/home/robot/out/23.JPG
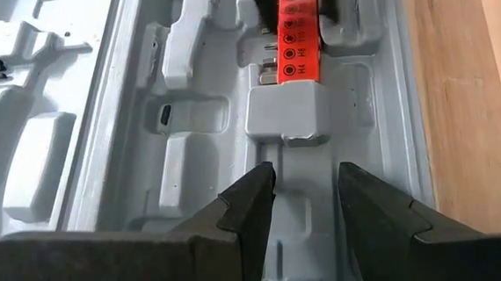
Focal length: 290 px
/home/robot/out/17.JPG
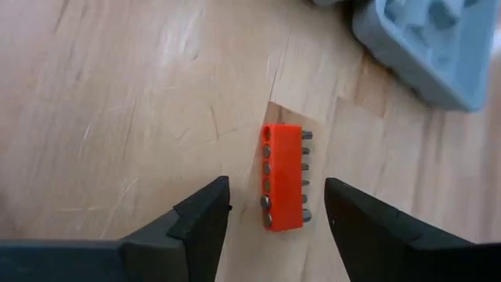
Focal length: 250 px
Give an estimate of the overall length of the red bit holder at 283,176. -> 4.7 cm
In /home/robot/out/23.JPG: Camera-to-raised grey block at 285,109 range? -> 10.5 cm
